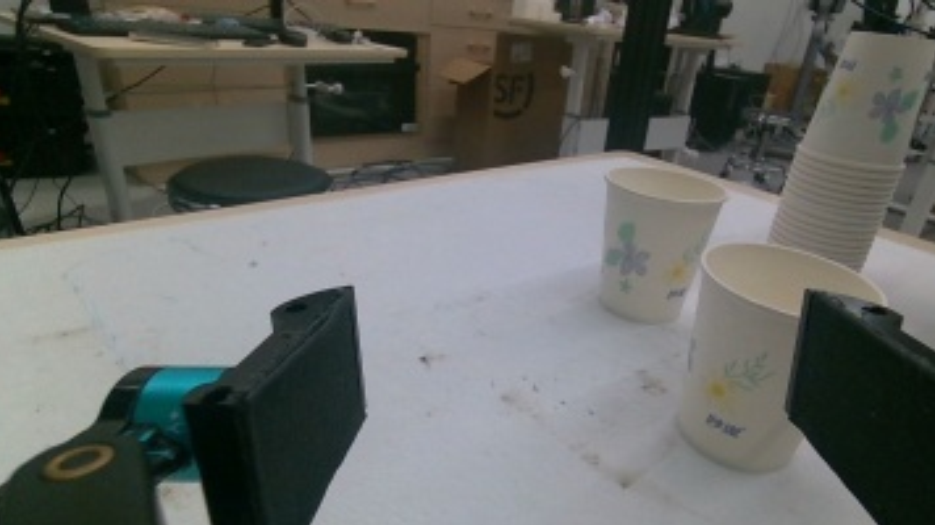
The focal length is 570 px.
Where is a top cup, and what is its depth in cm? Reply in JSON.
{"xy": [868, 111], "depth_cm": 37.3}
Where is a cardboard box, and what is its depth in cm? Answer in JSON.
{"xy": [510, 93], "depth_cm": 259.8}
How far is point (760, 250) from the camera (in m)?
0.26
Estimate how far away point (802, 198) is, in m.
0.41
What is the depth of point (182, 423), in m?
0.07
